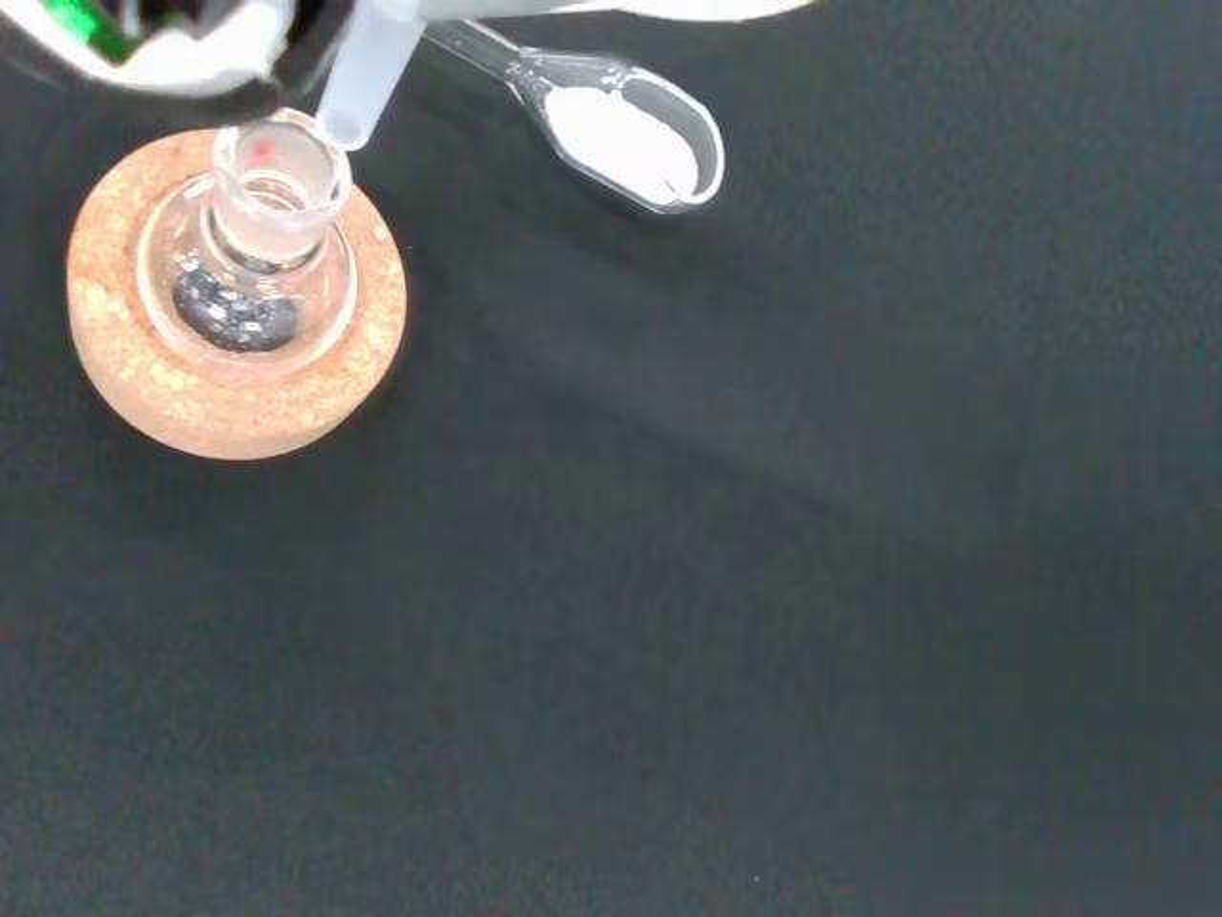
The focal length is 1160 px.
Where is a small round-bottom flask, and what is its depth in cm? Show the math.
Pixel: (239, 295)
Opposite edges: (74, 330), (397, 254)
Apparent span = sqrt((397 - 74)^2 + (330 - 254)^2) = 332 px
Physical span ≈ 7.9 cm
Depth = focal length * physical span / apparent span = 1160 * 7.9 / 332 = 27.6 cm
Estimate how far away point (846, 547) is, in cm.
38.0
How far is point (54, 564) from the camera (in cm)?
28.4
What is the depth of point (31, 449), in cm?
28.6
